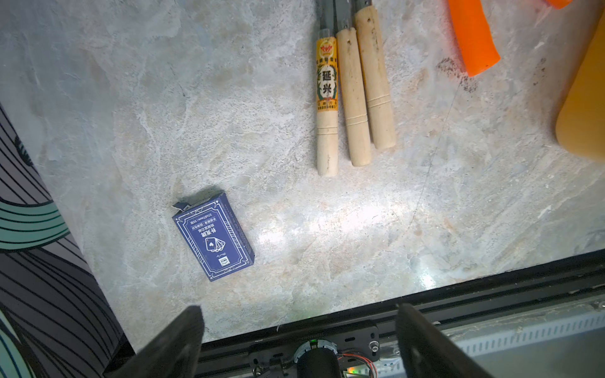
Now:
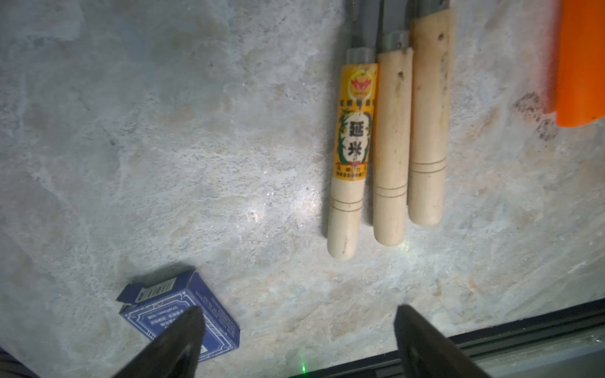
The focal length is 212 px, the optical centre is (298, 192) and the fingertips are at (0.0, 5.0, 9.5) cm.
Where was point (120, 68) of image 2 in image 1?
[194, 50]
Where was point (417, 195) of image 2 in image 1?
[374, 124]
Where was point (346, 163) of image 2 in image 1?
[322, 99]
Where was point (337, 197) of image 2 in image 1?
[320, 125]
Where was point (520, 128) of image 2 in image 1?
[447, 83]
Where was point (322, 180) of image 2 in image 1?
[311, 122]
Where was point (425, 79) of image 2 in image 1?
[365, 45]
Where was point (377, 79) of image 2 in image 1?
[336, 46]
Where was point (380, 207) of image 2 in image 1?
[350, 134]
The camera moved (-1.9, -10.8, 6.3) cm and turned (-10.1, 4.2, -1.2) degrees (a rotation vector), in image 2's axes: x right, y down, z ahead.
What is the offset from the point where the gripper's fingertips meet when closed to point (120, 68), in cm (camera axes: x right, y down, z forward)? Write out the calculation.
Match in image 1: (194, 50)
Lens distortion: small, but non-square pixels can throw off triangulation
Depth by eye ≈ 11.7 cm
Right of the camera ≈ -9.8 cm
Down from the camera ≈ -6.4 cm
From the fingertips = (right, down, depth) - fingertips = (-9.8, -6.4, 11.7) - (0.0, 5.0, 9.5) = (-9.8, -11.4, 2.2) cm
Between the fingers? no
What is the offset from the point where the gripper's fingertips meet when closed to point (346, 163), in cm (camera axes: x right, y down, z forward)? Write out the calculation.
Match in image 1: (322, 99)
Lens distortion: small, but non-square pixels can throw off triangulation
Depth by eye ≈ 13.6 cm
Right of the camera ≈ 3.1 cm
Down from the camera ≈ -1.7 cm
From the fingertips = (right, down, depth) - fingertips = (3.1, -1.7, 13.6) - (0.0, 5.0, 9.5) = (3.1, -6.7, 4.1) cm
Between the fingers? no
